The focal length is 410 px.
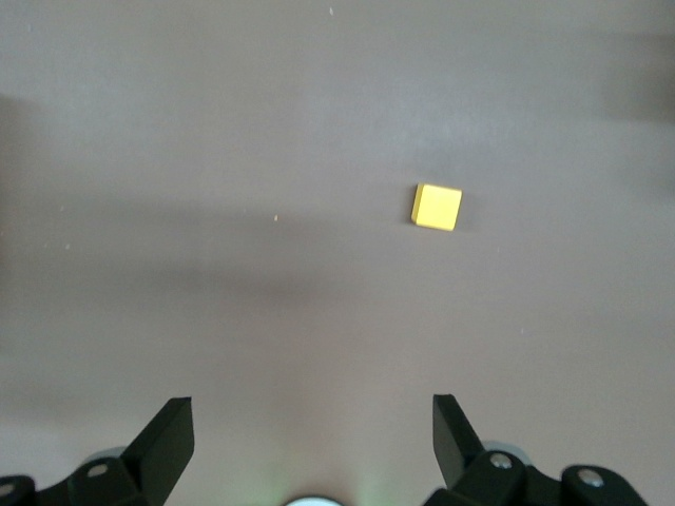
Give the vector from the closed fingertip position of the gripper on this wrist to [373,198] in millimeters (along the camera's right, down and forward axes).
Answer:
(57, -137, 399)

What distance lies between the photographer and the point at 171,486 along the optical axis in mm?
129

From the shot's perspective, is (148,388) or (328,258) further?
(148,388)

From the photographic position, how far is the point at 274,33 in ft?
1.707

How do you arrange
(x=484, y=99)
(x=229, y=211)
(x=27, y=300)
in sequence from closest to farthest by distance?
(x=484, y=99), (x=229, y=211), (x=27, y=300)

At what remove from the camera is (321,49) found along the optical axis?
52.3cm

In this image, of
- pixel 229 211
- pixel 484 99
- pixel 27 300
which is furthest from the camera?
pixel 27 300

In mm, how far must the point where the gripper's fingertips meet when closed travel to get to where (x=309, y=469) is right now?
580

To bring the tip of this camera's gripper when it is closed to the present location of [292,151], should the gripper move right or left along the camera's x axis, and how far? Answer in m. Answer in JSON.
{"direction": "left", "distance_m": 0.053}

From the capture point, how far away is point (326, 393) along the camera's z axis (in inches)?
24.85

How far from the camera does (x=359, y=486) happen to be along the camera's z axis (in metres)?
0.667

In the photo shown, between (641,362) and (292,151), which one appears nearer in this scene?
(292,151)

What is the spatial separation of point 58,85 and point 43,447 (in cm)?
57.7

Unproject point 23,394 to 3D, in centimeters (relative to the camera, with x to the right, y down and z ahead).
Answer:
(-51.2, 22.7, 65.4)

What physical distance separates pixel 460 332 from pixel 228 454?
0.423 m

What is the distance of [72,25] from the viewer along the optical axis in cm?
52.7

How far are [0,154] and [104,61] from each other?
0.204 metres

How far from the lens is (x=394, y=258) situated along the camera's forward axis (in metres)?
0.580

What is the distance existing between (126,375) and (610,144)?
77.8cm

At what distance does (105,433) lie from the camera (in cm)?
66.5

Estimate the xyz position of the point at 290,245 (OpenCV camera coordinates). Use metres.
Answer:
(-0.070, -0.014, 0.581)

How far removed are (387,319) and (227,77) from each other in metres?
0.401

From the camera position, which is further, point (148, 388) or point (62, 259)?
point (148, 388)

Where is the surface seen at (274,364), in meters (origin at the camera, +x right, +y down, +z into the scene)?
(-0.100, 0.168, 0.624)

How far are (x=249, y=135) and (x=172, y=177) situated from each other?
0.125 m

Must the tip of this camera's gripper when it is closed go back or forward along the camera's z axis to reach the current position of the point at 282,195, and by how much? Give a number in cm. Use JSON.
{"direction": "forward", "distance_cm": 40.2}

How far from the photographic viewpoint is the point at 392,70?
52.5 cm
